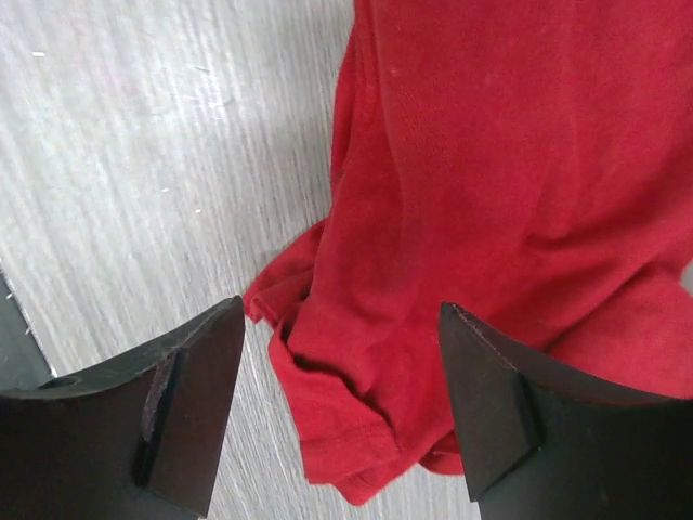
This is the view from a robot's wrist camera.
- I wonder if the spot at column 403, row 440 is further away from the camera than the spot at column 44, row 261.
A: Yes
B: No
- A
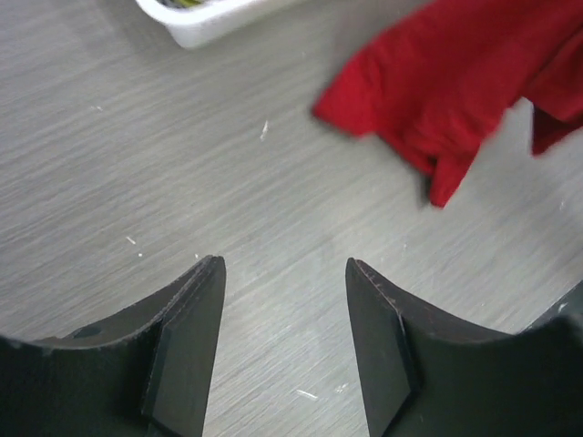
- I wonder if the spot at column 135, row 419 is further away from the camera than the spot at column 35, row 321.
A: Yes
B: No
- B
